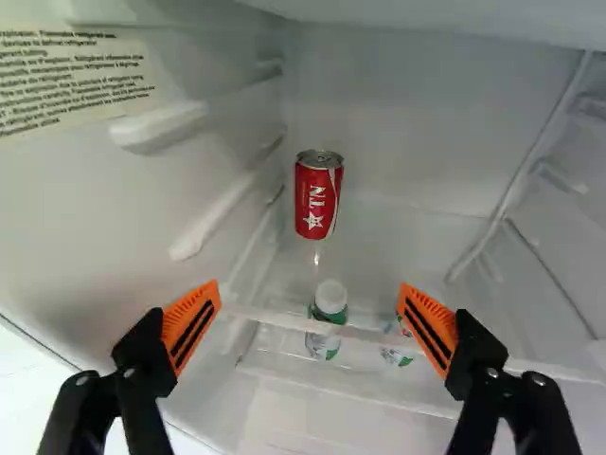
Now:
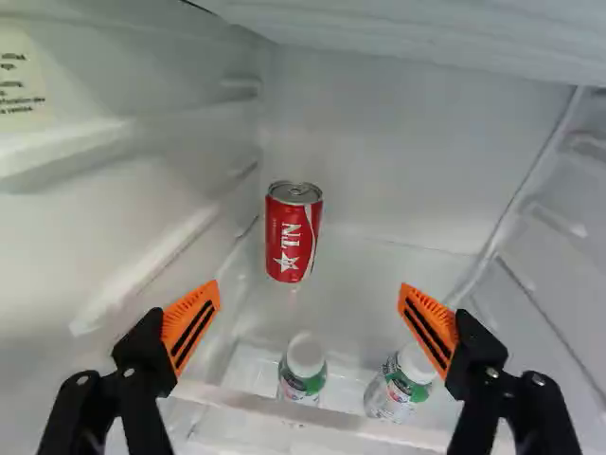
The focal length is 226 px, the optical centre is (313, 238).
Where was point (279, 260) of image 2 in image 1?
[307, 218]
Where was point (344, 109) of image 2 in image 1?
[361, 81]
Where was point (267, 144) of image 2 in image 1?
[291, 118]
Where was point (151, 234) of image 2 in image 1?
[213, 193]
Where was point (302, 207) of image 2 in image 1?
[326, 171]
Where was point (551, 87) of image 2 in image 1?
[561, 51]
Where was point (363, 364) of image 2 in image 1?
[378, 316]
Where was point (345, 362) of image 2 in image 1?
[362, 314]
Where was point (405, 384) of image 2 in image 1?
hidden
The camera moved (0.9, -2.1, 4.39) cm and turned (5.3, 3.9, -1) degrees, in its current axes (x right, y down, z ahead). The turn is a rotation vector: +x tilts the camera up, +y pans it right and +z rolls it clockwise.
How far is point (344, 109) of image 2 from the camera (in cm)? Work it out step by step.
Match in image 1: (361, 81)
Lens distortion: small
With the camera's turn undone = (361, 81) rotated by (-5.3, -3.9, 1) degrees = (345, 112)
Disparity in y = 112 − 109 = 3 px, too small to triangulate
Estimated depth ≈ 28.8 cm
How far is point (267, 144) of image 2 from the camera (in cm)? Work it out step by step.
Match in image 1: (291, 118)
Lens distortion: small
With the camera's turn undone = (291, 118) rotated by (-5.3, -3.9, 1) degrees = (278, 142)
Disparity in x = 278 − 267 = 11 px
Pixels from centre = 278 − 313 = -35 px
Depth = (focal length × move right − pixels from centre × move ahead) ÷ disparity = (226 × 0.9 − (-35) × 4.39) ÷ 11 = (203.4 − (-153.65)) ÷ 11 = 357.05 ÷ 11 = 32.5 cm
